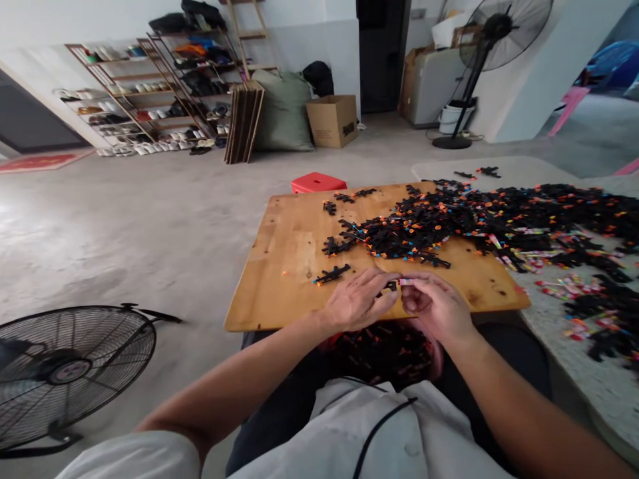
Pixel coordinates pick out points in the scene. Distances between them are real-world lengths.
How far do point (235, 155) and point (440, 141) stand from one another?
7.734 ft

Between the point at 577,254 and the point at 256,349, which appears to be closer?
the point at 256,349

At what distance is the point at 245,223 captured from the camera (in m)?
1.569

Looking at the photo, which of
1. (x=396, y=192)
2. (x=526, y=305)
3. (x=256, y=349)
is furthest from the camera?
(x=396, y=192)

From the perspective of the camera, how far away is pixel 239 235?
147.5 centimetres

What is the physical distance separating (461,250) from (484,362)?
1.229 ft

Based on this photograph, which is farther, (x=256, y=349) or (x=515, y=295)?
(x=515, y=295)

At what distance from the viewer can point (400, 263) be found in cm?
53.2

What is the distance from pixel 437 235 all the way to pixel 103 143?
13.154 feet

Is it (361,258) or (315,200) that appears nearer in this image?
(361,258)

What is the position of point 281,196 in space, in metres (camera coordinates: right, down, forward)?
(-0.153, -0.237, 0.923)

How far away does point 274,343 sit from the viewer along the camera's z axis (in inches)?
12.42

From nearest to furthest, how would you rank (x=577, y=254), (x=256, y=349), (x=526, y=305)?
(x=256, y=349)
(x=526, y=305)
(x=577, y=254)

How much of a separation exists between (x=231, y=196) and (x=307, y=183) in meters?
0.908

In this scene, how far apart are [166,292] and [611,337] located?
1661mm

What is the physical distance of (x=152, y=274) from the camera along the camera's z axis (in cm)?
138.0

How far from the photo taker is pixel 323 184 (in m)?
1.224

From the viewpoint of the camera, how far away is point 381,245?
570mm

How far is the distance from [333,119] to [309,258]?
241.3cm

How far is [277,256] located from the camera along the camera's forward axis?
645mm

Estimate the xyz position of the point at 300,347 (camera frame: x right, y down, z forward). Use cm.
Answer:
(-2.6, 21.5, 31.9)

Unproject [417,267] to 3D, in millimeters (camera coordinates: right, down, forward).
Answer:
(254, 98, 515)

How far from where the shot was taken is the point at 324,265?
1.886 feet
